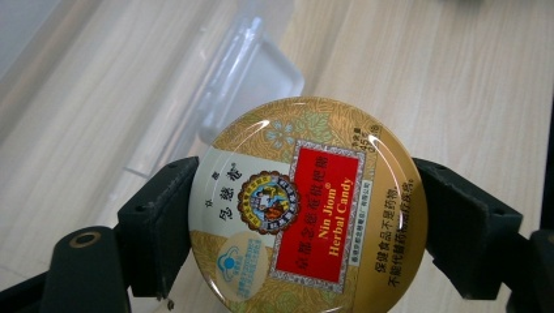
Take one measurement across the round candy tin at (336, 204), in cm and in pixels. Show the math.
True span ≈ 6.4 cm
Edges: (190, 204), (425, 204)
Span in the image = 425 - 190 = 235 px
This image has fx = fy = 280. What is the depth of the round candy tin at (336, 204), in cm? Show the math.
Distance from the camera = focal length · true span / span in the image = 280 · 6.4 / 235 = 7.6 cm
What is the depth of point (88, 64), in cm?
24.6
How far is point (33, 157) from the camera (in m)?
0.223
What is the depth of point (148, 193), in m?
0.072
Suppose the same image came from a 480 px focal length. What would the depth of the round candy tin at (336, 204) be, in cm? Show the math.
Distance from the camera = focal length · true span / span in the image = 480 · 6.4 / 235 = 13.1 cm
